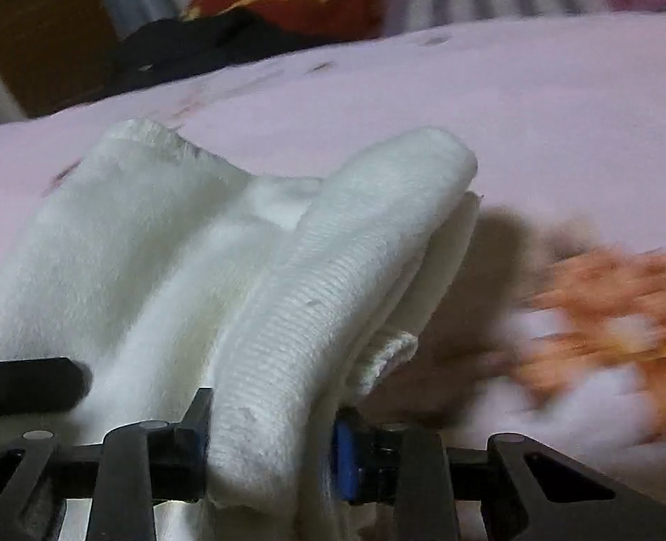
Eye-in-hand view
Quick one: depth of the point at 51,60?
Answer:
195.1 cm
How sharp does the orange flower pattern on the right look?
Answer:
Blurry and out of focus
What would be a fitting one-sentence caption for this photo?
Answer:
A robotic gripper holds folded white cloth above a pink floral sheet.
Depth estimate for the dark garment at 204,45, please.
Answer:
100.5 cm
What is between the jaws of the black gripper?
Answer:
A folded piece of white fabric is between the gripper's jaws.
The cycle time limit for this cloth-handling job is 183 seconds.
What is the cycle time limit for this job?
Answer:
The cycle time limit is 183 seconds.
